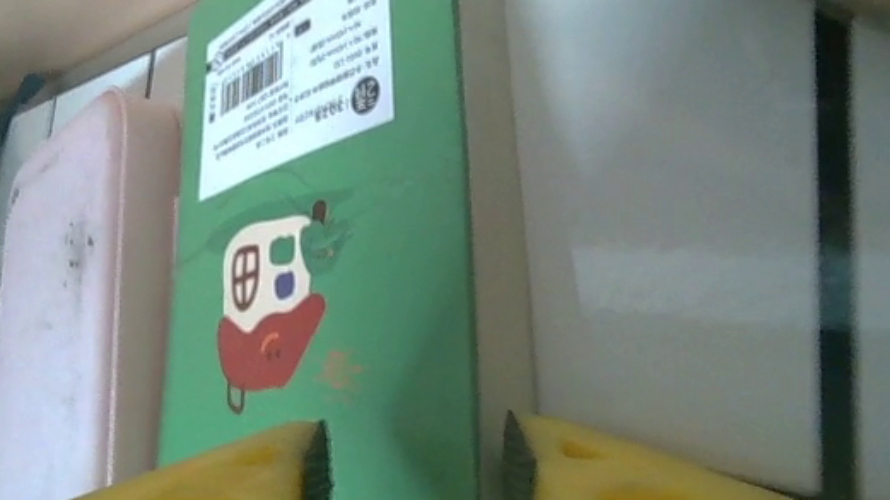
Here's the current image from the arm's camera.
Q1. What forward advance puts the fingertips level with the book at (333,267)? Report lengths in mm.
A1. Approximately 32 mm

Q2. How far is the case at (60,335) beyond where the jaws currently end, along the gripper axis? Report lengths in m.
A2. Approximately 0.07 m

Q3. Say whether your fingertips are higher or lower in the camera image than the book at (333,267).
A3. Lower

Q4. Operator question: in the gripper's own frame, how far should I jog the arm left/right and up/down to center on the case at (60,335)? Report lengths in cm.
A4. 9 cm left / 4 cm down

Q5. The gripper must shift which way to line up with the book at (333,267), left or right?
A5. Left

